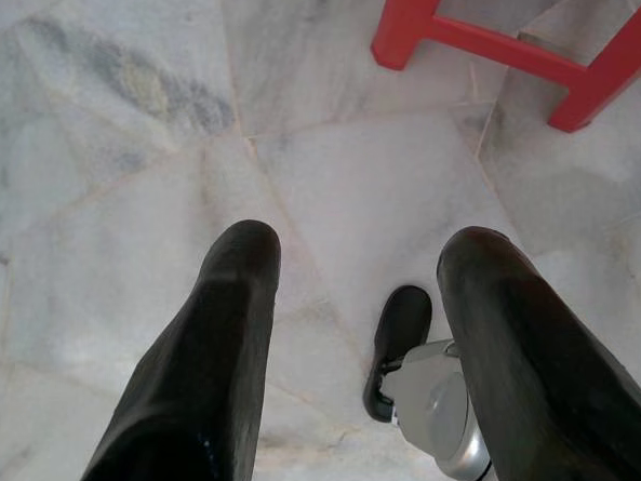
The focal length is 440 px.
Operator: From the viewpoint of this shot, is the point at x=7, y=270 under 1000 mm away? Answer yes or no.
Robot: Yes.
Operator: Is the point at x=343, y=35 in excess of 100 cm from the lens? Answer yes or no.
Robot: No.
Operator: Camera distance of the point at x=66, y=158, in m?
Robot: Around 0.701 m.
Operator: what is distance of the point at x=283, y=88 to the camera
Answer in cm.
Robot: Around 67.8 cm.
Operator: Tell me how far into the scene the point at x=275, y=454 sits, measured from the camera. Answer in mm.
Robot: Around 651 mm.
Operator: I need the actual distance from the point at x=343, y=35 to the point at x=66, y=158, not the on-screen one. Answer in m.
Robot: Around 0.481 m.
